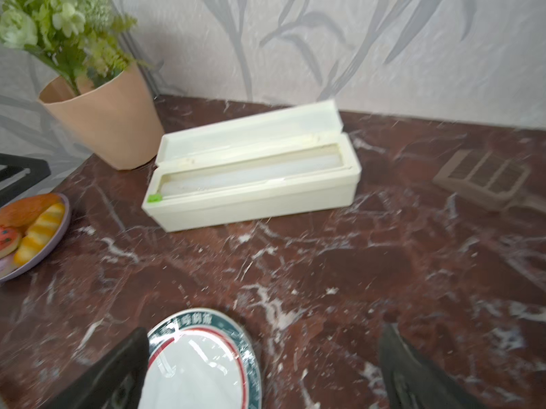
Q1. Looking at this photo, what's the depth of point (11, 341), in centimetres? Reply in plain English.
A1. The camera is separated from point (11, 341) by 34.5 cm.

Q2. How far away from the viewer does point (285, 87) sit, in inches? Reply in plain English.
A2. Point (285, 87) has a depth from the camera of 23.5 in.

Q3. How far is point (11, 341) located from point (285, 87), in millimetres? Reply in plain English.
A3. Point (285, 87) lies at a distance from point (11, 341) of about 708 mm.

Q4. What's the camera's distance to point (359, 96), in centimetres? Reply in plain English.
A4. The camera is separated from point (359, 96) by 53.9 cm.

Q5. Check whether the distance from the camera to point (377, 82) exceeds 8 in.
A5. Yes

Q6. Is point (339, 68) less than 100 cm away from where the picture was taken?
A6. Yes

